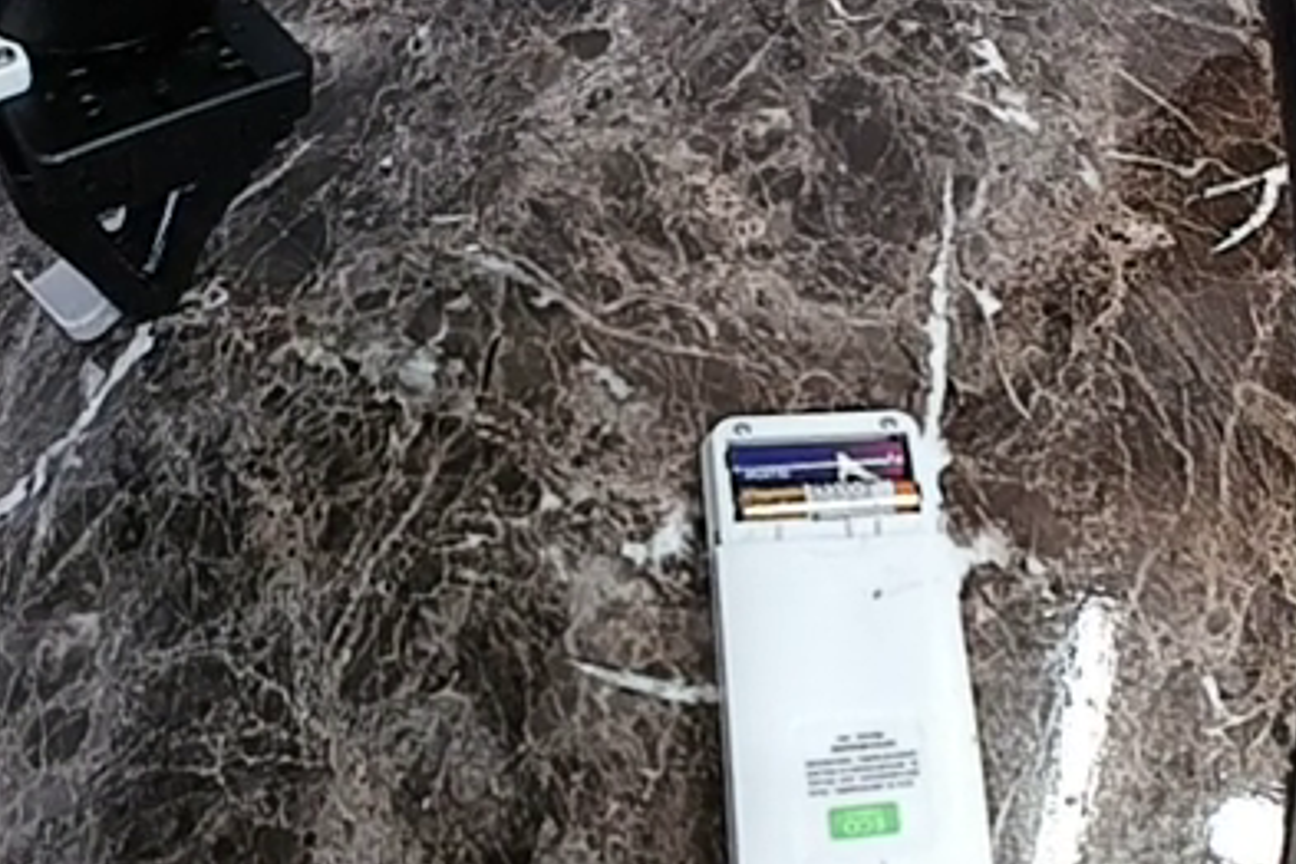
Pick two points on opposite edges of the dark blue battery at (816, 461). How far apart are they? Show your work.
Actual span ≈ 4.2 cm
Edges: (730, 466), (905, 457)
Span in pixels = √((905 − 730)² + (466 − 457)²) = 175 px
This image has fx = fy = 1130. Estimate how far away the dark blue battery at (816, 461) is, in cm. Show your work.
Depth = focal length × actual span / span in pixels = 1130 × 4.2 / 175 = 27.1 cm
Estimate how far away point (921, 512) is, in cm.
25.2
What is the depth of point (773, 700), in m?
0.232
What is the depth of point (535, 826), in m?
0.240
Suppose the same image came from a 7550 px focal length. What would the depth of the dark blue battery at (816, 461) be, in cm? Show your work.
Depth = focal length × actual span / span in pixels = 7550 × 4.2 / 175 = 181.2 cm
